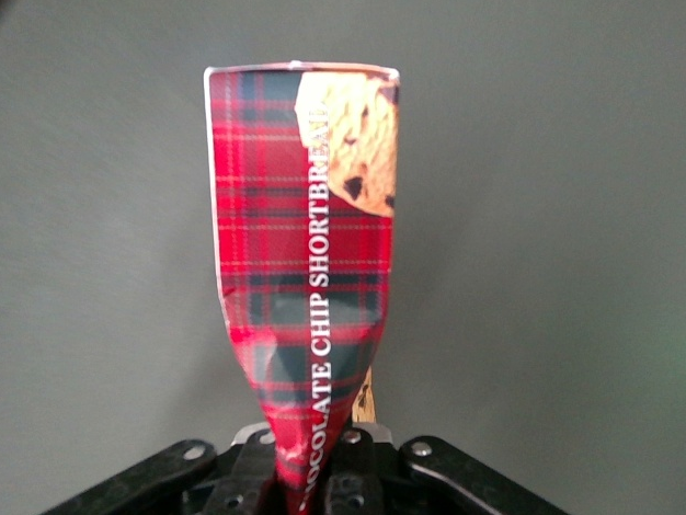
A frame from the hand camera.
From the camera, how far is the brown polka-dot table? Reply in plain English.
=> I don't see any brown polka-dot table in this image.
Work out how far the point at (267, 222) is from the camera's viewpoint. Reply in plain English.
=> The point at (267, 222) has a depth from the camera of 8.6 centimeters.
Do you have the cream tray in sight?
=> No.
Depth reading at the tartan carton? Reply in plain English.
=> The camera sees the tartan carton at a depth of 8.7 centimeters.
